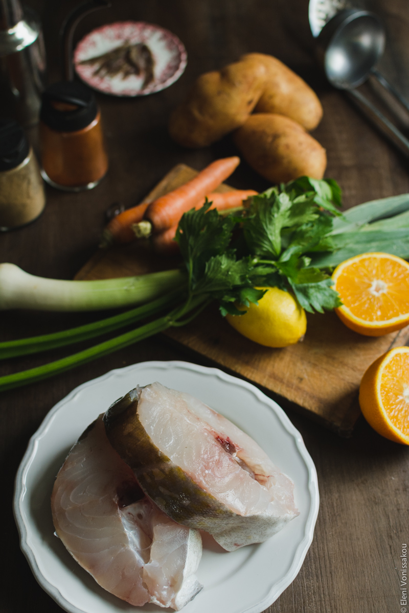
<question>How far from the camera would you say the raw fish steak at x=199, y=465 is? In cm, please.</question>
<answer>Approximately 49.0 cm</answer>
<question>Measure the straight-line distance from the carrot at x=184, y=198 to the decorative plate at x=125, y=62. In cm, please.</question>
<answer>Approximately 24.4 cm</answer>
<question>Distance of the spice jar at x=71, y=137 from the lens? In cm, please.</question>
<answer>Approximately 66.2 cm</answer>
